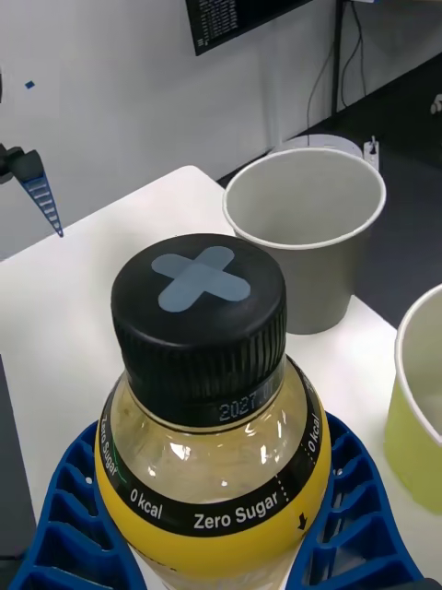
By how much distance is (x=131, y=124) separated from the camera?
1691 millimetres

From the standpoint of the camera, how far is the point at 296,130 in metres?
2.319

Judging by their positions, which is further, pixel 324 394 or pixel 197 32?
pixel 197 32

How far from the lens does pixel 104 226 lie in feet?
2.963

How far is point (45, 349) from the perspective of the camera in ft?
2.262

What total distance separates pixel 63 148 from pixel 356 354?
1551mm

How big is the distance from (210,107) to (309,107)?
75.8 centimetres

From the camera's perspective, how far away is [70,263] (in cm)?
83.8

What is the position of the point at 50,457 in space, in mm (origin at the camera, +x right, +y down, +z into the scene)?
(-258, 246, 554)

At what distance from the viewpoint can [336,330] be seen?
60.1 cm

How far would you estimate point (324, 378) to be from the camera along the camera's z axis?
55.3 cm

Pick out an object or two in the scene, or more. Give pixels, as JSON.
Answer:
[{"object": "bottle", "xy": [198, 369]}]

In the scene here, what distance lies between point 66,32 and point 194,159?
2.754ft

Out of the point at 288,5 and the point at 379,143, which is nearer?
the point at 288,5

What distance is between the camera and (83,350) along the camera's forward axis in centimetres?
67.2

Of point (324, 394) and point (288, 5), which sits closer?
point (324, 394)

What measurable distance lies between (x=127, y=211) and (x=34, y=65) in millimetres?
907

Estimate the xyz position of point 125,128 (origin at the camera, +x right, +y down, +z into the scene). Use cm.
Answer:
(-42.9, -79.7, 169.0)
